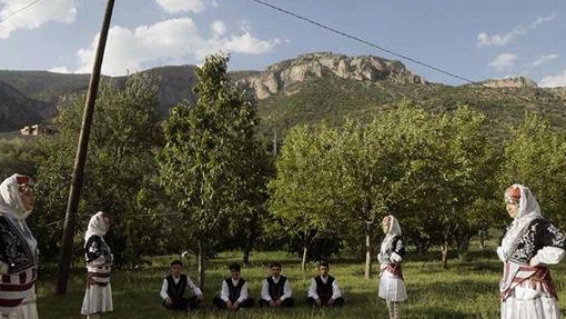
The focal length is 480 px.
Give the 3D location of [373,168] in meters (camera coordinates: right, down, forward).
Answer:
(3.38, 0.35, 18.07)

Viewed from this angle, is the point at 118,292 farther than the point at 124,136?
No

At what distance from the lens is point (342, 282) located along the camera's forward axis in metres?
17.2

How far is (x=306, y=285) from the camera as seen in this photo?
54.3 feet

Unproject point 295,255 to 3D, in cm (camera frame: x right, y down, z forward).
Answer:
(84, 630, 3138)

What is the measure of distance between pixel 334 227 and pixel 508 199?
1503cm

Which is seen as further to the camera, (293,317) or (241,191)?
(241,191)

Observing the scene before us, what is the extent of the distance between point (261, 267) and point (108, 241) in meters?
7.59

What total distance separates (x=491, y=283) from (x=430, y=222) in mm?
9027

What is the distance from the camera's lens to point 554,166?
28.3 m

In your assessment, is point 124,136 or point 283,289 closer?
point 283,289

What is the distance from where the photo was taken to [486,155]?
2616cm

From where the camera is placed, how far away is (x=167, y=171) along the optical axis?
13844 mm

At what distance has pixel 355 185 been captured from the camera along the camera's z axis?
18274 millimetres

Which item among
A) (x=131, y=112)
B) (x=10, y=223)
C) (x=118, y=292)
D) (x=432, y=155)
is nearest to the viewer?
(x=10, y=223)

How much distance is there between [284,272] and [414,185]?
22.6ft

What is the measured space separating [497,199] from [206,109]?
18.7 m

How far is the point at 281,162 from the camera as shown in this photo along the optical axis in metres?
24.0

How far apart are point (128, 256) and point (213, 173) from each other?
780cm

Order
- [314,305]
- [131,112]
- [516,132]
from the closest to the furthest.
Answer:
[314,305] → [516,132] → [131,112]

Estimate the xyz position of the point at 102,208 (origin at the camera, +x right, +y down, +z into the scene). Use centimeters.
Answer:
(-713, 194, 1889)

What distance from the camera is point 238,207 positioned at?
44.1 ft

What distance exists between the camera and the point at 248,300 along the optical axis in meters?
11.9
